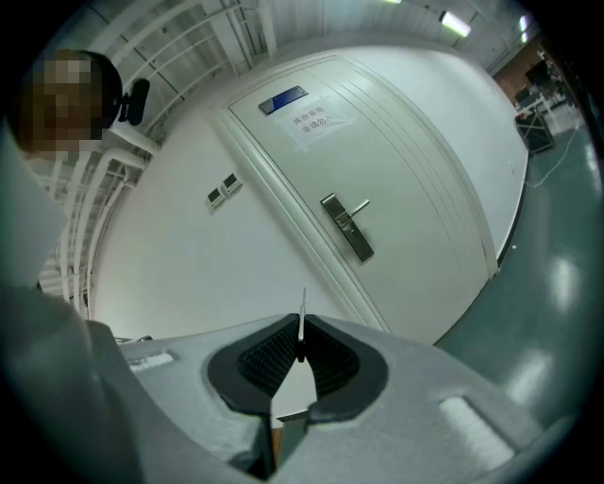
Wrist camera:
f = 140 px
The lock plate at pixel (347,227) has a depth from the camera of 60.3 cm.
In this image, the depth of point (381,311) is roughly 61.1 cm.
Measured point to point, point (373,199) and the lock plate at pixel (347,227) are 17.9 cm apart.
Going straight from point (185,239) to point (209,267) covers 21.2 cm.
